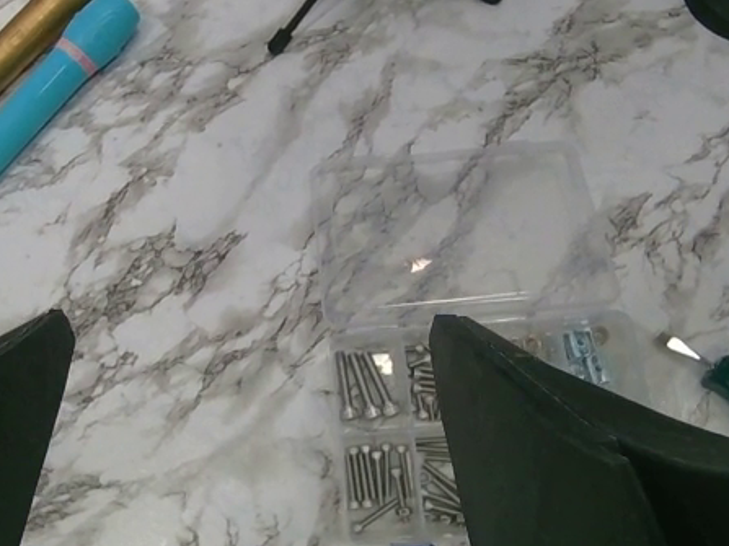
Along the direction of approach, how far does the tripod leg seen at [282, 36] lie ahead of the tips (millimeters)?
Approximately 403 mm.
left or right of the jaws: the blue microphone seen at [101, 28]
Confirmed: left.
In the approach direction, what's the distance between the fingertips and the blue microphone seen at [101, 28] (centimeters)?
Close to 39.7 cm.
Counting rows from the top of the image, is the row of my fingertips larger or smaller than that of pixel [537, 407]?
The row number is smaller for the fingertips.
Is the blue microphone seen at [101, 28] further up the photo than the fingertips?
Yes.
